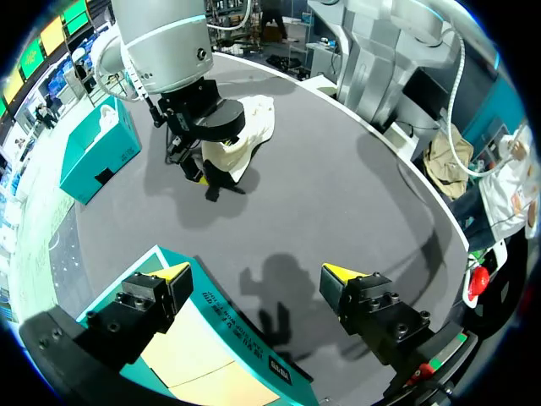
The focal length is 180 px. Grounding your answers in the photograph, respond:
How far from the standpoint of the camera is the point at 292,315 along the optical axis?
287 mm

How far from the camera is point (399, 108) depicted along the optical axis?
2.484ft

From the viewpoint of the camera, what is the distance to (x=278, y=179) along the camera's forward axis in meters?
0.40

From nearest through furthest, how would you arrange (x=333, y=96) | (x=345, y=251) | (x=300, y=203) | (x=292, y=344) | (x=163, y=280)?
(x=163, y=280) → (x=292, y=344) → (x=345, y=251) → (x=300, y=203) → (x=333, y=96)

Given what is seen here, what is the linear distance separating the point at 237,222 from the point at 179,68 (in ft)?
0.97

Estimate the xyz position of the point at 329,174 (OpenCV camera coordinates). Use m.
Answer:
(0.155, -0.067, 0.408)

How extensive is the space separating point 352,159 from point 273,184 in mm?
229

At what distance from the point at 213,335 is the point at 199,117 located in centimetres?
26.8

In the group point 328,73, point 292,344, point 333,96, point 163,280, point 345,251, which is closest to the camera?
point 163,280

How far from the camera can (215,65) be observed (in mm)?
700

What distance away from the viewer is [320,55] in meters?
0.93

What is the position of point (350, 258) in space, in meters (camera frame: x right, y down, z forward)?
(0.177, 0.116, 0.328)

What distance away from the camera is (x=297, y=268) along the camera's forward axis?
325 millimetres

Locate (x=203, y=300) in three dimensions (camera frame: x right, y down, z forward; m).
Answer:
(-0.086, 0.137, 0.212)

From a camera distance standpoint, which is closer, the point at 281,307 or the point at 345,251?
the point at 281,307

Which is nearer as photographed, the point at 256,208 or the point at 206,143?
the point at 206,143

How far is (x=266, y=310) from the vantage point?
292mm

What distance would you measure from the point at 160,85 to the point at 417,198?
2.027 feet

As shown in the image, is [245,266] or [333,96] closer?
[245,266]

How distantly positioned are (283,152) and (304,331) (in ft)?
1.34

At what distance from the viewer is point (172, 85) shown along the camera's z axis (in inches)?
5.58

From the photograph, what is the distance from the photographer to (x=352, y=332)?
6.0 cm

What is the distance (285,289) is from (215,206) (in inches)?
8.80
